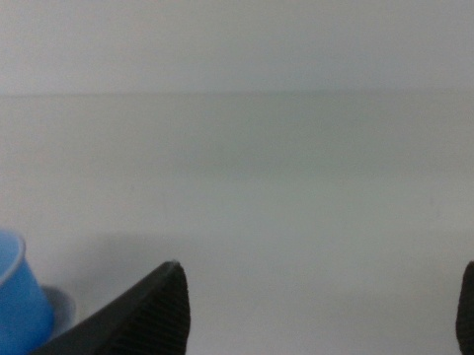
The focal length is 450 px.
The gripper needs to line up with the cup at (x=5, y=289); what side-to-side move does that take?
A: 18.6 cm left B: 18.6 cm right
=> A
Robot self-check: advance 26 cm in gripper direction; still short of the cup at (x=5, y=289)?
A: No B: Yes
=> A
